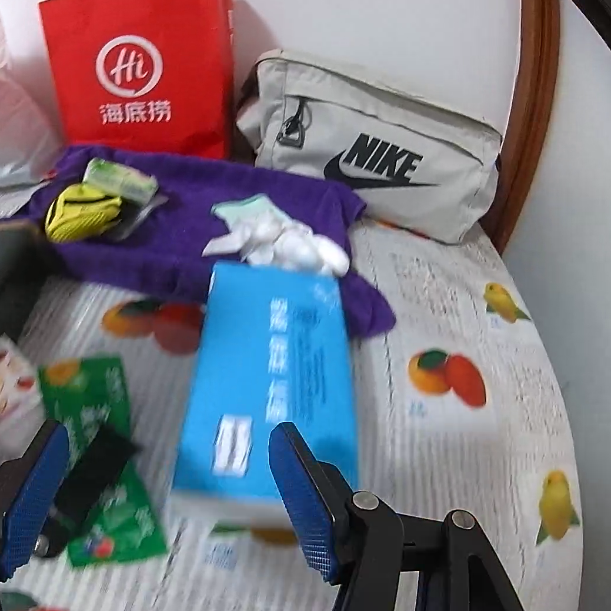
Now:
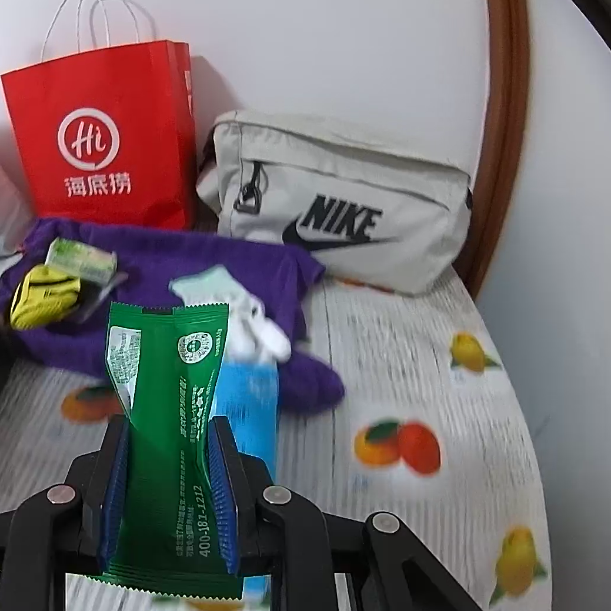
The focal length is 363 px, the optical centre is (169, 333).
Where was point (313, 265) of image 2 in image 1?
[356, 201]
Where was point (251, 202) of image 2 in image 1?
[295, 135]
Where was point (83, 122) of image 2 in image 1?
[124, 48]
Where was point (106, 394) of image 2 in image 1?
[151, 309]
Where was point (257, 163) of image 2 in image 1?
[302, 99]
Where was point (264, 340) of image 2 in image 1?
[323, 254]
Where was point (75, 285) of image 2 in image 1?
[116, 201]
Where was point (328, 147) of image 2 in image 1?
[371, 91]
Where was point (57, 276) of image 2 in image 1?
[94, 195]
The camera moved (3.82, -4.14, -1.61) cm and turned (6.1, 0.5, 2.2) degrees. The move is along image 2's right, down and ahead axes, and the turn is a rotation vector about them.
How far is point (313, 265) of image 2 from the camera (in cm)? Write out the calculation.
Same point in image 1: (356, 201)
Lens distortion: too large to triangulate
Estimated depth ≈ 37.3 cm
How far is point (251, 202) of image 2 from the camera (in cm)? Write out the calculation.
Same point in image 1: (295, 135)
Lens distortion: too large to triangulate
Estimated depth ≈ 39.9 cm
